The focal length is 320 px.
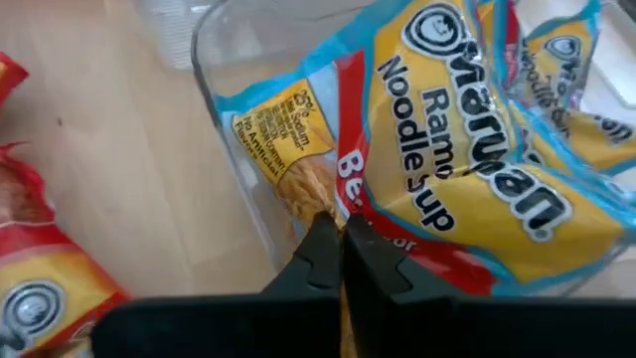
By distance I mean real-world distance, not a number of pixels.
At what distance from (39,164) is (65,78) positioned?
0.06 metres

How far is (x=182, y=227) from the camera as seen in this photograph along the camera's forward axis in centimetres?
19.5

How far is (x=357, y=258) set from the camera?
0.08 metres

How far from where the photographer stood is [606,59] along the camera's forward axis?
0.34 metres

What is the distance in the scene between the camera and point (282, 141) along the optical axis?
0.390ft

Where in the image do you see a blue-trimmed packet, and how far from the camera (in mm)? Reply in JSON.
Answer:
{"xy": [467, 179], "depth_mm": 113}

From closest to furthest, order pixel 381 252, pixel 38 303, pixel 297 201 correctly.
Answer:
1. pixel 381 252
2. pixel 297 201
3. pixel 38 303

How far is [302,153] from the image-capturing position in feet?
0.38

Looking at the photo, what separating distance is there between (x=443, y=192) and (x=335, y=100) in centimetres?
5.0

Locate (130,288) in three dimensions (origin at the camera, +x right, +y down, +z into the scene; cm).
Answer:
(-10.3, 6.1, 17.8)

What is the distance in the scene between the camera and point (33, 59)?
8.26 inches

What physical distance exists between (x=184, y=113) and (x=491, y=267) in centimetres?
19.9

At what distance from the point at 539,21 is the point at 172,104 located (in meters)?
0.37

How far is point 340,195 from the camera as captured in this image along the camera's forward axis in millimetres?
109

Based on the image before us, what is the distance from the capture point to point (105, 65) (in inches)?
8.63

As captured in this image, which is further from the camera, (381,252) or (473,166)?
(473,166)

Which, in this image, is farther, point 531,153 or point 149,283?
point 149,283

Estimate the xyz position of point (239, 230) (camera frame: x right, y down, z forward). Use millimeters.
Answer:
(-47, 32, 201)
